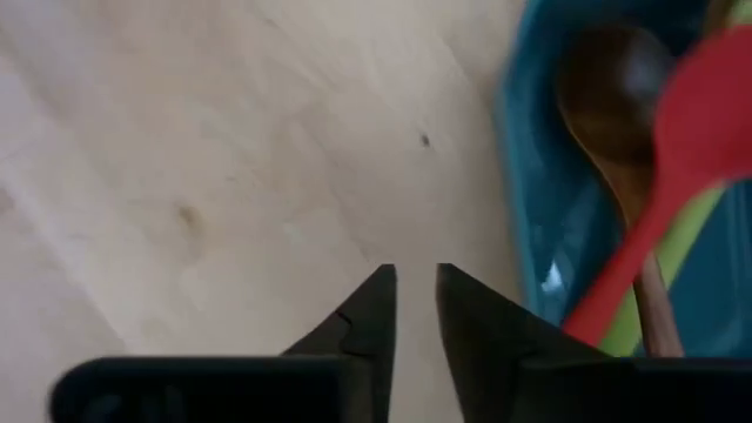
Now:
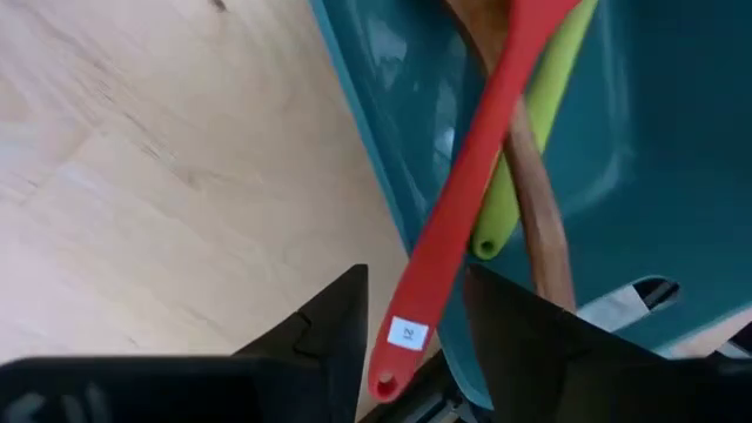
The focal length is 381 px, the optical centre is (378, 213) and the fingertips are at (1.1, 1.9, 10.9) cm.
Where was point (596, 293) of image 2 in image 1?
out of view
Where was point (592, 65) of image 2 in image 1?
[717, 236]
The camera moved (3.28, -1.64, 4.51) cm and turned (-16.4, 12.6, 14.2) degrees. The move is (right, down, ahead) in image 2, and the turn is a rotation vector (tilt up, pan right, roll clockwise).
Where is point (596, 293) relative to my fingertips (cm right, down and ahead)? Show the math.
Same point in image 1: out of view, so can't triangulate
Estimated depth ≈ 17.3 cm
Right of the camera = (x − centre x) × depth / focal length = (596 − 378) × 17.3 / 381 = 9.9 cm
Down from the camera = (y − centre y) × depth / focal length = (293 − 213) × 17.3 / 381 = 3.6 cm
Offset = (right, down, depth) − fingertips = (9.9, 3.6, 17.3) − (1.1, 1.9, 10.9) = (8.8, 1.7, 6.4) cm
Between the fingers? no
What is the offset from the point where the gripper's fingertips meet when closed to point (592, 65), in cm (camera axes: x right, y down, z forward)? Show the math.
Same point in image 1: (717, 236)
Lens distortion: too large to triangulate
Estimated depth ≈ 17.7 cm
Right of the camera ≈ 10.1 cm
Down from the camera ≈ -7.0 cm
Offset = (right, down, depth) − fingertips = (10.1, -7.0, 17.7) − (1.1, 1.9, 10.9) = (9.0, -8.9, 6.8) cm
Between the fingers? no
